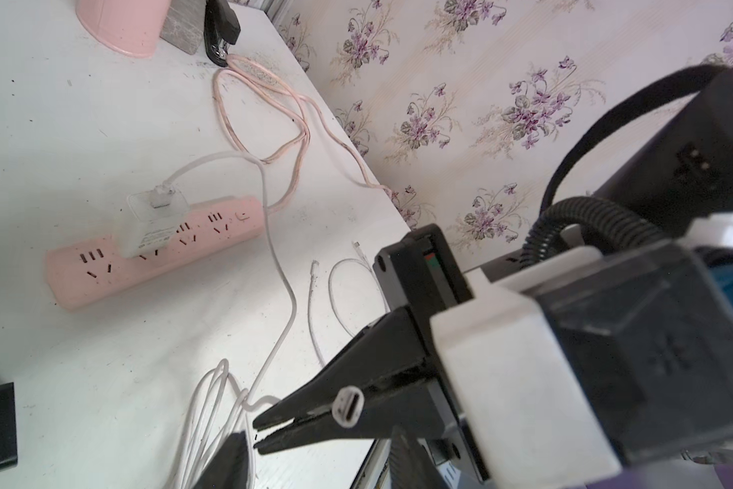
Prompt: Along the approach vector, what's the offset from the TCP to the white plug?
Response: 0.033 meters.

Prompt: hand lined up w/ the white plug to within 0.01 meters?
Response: No.

